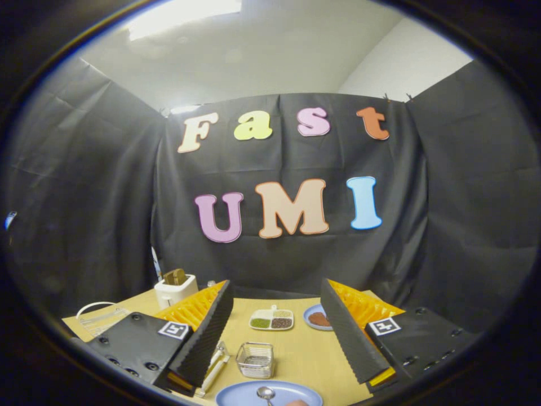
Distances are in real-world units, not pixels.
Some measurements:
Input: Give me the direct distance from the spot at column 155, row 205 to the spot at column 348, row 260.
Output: 1313 mm
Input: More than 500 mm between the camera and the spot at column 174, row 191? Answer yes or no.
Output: yes
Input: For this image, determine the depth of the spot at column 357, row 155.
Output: 965 mm
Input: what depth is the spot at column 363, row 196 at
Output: 908 mm
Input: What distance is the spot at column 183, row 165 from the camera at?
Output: 1152 mm
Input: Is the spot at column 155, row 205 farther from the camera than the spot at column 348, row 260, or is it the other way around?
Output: the spot at column 155, row 205
